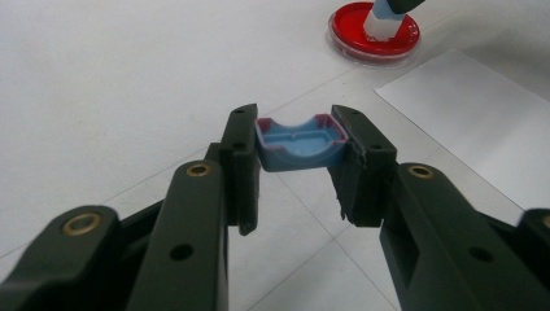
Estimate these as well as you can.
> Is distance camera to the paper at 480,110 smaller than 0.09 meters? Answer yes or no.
no
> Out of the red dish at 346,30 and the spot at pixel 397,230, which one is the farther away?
The red dish at 346,30 lies farther out.
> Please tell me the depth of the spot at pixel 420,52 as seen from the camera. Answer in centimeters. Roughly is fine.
Roughly 25 centimeters.
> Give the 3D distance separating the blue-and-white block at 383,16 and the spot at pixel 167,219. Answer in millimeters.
It's about 221 millimeters.
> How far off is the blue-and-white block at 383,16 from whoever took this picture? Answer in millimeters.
Depth: 212 millimeters.
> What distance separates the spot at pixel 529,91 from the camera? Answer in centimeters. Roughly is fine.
Maybe 22 centimeters.
